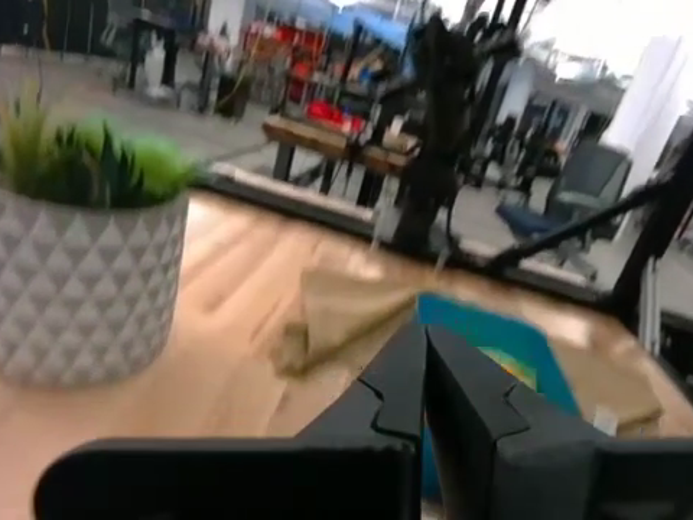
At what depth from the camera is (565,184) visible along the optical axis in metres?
2.913

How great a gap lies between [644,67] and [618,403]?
15.050 feet

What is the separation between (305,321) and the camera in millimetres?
450

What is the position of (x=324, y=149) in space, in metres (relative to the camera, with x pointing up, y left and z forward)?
(0.408, 0.079, 1.749)

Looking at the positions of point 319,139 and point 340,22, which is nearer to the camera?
point 319,139

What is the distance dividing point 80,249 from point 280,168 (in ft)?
5.236

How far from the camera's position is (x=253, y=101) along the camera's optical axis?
533.7 cm

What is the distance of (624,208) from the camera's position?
671 millimetres

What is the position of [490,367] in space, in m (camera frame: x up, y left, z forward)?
(-0.018, -0.025, 0.078)

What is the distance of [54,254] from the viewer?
11.11 inches

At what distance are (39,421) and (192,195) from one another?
0.491 meters

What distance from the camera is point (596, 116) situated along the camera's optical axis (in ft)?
13.639

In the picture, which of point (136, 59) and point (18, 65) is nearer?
point (18, 65)

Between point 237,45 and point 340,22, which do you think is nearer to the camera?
point 340,22

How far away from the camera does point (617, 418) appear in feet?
1.396

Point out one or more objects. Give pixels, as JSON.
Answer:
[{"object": "tupperware", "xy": [493, 354]}]

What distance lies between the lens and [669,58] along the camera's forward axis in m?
3.815

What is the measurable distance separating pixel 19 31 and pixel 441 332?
5.291 m
